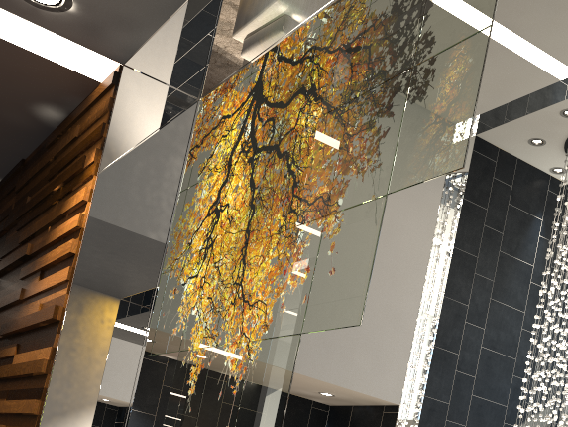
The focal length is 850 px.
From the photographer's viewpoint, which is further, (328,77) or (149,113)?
(328,77)

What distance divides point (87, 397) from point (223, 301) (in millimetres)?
1952

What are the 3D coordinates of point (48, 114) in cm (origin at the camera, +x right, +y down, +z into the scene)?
(-98, -40, 370)

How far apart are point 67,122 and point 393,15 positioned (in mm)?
1588

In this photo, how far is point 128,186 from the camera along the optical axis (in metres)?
3.09

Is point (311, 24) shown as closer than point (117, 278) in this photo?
No

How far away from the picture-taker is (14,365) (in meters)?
3.14

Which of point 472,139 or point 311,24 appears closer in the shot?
point 311,24

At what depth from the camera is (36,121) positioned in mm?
3793

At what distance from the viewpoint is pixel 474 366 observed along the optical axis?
9561 millimetres

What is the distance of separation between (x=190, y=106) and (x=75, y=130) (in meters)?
0.48

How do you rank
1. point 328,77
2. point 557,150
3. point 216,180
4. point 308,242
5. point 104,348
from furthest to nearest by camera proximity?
point 557,150 > point 216,180 > point 328,77 > point 308,242 > point 104,348

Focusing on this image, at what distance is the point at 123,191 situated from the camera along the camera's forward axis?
10.1 ft

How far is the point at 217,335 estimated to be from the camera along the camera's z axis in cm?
469

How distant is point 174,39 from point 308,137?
5.51ft

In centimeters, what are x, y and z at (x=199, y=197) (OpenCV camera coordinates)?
(-53, -10, 558)

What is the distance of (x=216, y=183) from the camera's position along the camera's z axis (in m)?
5.42

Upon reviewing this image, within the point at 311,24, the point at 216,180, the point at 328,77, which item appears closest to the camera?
the point at 328,77

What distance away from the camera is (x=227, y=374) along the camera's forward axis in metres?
4.42

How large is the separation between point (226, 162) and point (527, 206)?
5.91 meters

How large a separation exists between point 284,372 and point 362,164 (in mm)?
987

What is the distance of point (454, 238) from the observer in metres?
9.72

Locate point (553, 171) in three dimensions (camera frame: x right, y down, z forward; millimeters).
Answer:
(3105, -433, 10544)
